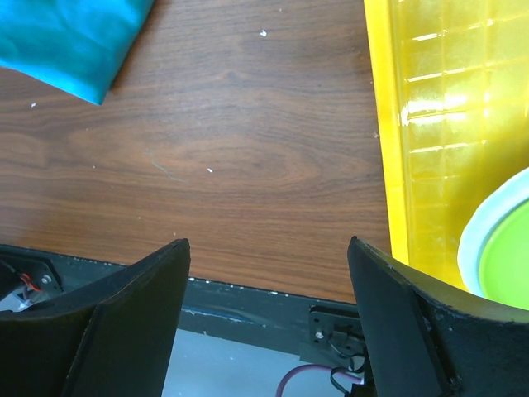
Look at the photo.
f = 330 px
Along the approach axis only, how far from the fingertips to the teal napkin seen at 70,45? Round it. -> 8 inches
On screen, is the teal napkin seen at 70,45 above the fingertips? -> yes
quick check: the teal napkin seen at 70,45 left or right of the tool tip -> left
